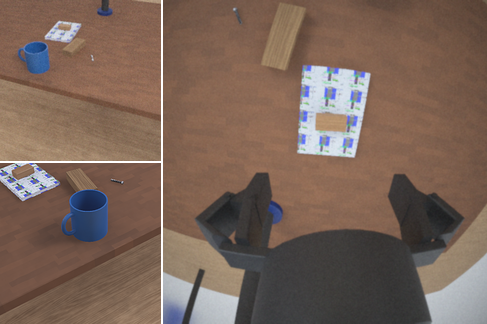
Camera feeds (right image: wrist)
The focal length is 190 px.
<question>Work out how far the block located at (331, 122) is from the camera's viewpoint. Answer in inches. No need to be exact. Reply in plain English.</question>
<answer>14 in from the camera.</answer>
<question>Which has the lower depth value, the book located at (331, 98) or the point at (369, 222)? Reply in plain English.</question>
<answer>The book located at (331, 98).</answer>
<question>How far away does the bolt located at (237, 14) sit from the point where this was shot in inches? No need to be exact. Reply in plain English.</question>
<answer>The bolt located at (237, 14) sits about 10 in away.</answer>
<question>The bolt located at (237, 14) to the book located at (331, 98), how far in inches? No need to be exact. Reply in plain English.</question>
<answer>I get 10 in.</answer>
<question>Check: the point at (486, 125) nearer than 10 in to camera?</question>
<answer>No</answer>
